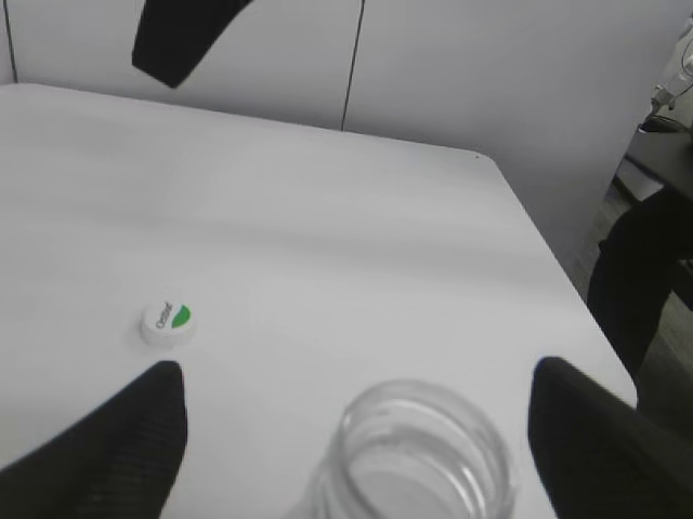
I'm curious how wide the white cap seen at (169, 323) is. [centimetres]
3.0
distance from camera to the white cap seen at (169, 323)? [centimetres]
30.9
